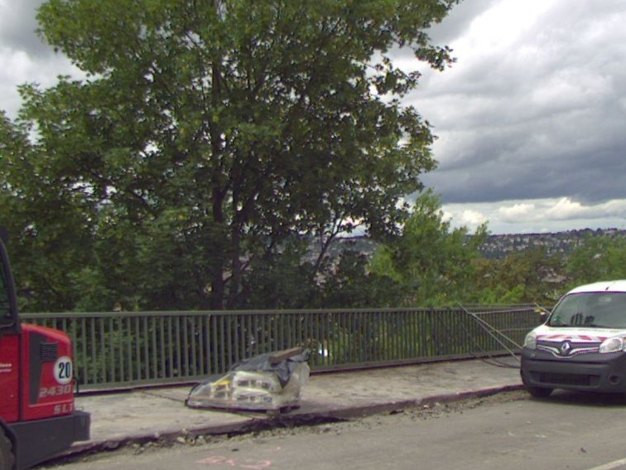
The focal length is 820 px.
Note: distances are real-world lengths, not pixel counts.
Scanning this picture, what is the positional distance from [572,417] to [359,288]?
7.37 m

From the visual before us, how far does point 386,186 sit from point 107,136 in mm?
7610

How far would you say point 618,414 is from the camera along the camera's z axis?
35.2 feet

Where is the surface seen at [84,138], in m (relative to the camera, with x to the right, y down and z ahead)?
(-4.10, -1.67, 14.72)

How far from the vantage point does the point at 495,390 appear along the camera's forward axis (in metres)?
13.0

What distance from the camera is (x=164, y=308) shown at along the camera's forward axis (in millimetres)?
13800

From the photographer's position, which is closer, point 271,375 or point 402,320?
point 271,375

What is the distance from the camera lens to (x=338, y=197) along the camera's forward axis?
1876 centimetres

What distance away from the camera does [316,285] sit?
56.7ft

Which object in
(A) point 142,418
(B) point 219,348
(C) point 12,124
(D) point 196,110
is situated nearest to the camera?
(A) point 142,418

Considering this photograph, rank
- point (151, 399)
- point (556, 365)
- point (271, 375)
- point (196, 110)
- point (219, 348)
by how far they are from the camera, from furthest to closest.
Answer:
point (219, 348) > point (196, 110) > point (556, 365) > point (151, 399) > point (271, 375)

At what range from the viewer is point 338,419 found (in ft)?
33.0

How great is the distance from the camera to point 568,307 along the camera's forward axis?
1295 cm

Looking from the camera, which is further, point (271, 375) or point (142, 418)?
point (271, 375)

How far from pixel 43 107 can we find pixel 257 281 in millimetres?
4468

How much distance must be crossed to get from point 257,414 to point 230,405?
44 centimetres

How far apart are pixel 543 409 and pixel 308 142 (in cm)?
686

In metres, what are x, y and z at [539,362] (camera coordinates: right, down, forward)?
(3.32, 1.81, 12.15)

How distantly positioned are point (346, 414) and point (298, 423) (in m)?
0.80

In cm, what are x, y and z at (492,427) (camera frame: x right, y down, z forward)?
(207, 214, 951)

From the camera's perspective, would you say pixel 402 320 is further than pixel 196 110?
Yes

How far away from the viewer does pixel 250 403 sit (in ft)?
32.1

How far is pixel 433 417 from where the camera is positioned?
33.6 ft
